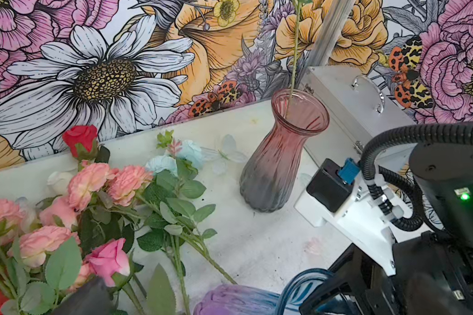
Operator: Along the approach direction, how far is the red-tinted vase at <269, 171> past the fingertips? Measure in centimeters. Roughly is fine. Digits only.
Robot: 38
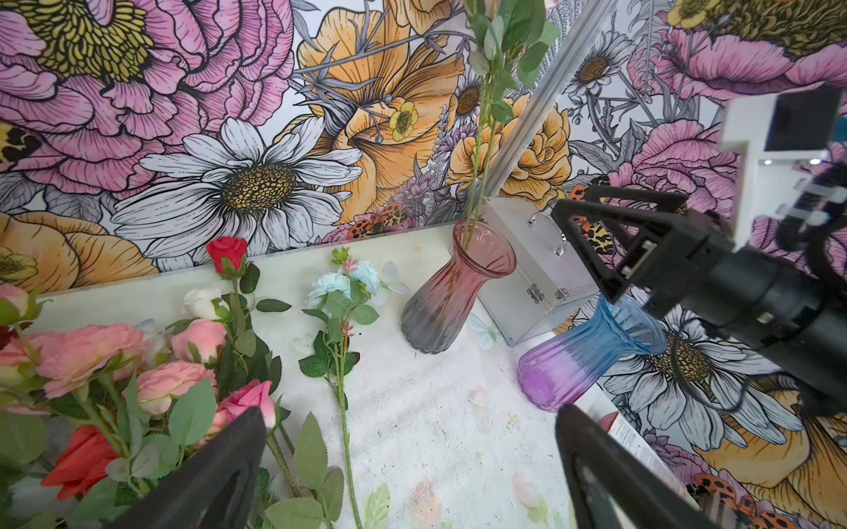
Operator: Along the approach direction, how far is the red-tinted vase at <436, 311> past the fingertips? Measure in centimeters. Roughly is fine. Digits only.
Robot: 32
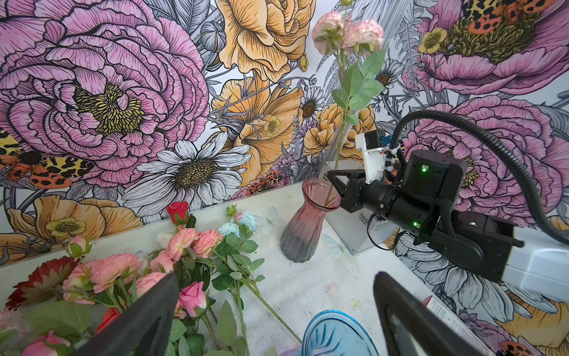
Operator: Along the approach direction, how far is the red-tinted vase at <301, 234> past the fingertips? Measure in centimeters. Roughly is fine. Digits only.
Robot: 33
